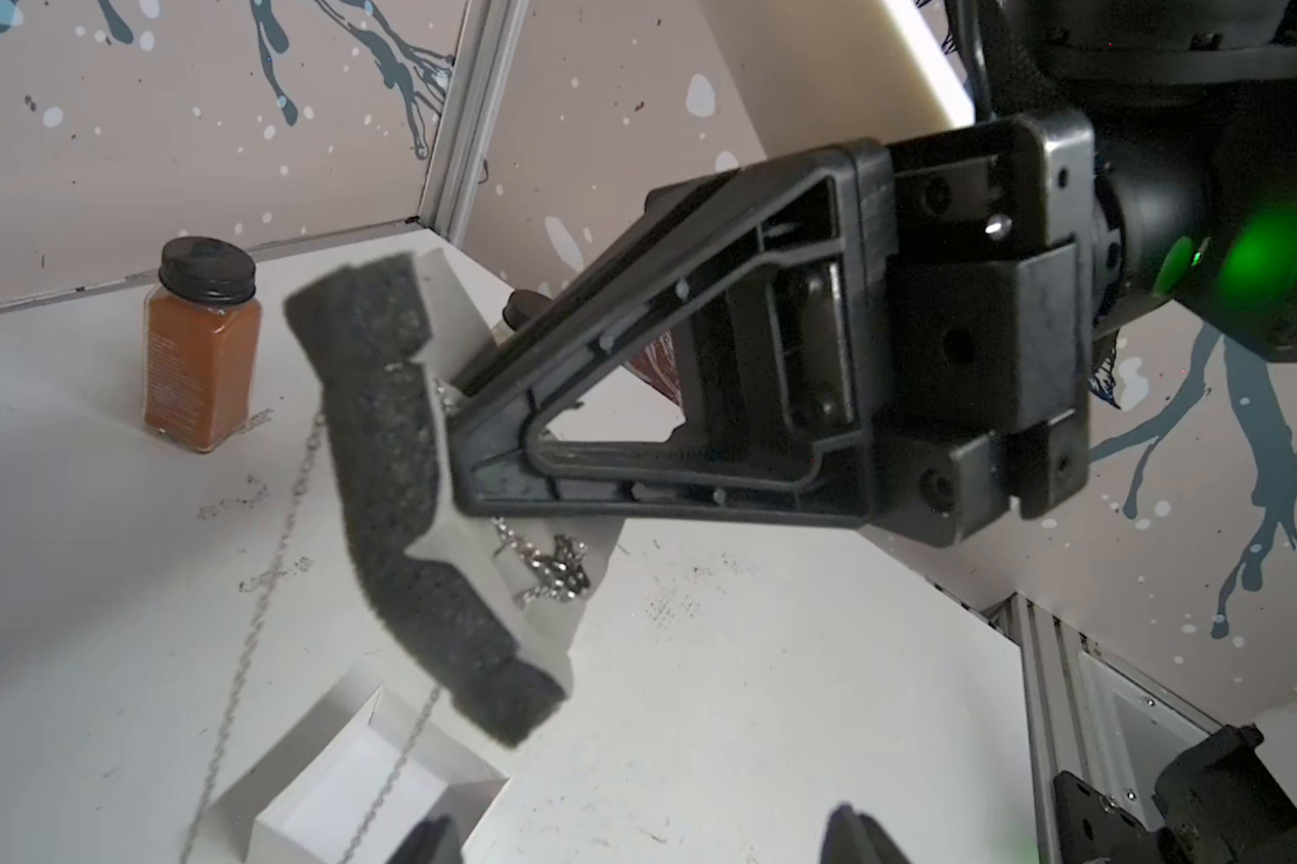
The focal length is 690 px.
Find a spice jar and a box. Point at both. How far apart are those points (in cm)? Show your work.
Spice jar: at (205, 316), depth ≈ 35.3 cm
Box: at (300, 836), depth ≈ 28.1 cm
Gap in the image plane ≈ 22.8 cm
Depth gap = 35.3 - 28.1 = 7.2 cm
Straight-line distance = sqrt(gap in the image plane^2 + depth gap^2) = sqrt(22.8^2 + 7.2^2) = 23.9 cm
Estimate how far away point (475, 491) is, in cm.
11.0
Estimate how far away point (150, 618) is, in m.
0.321
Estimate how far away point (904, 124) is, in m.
0.133
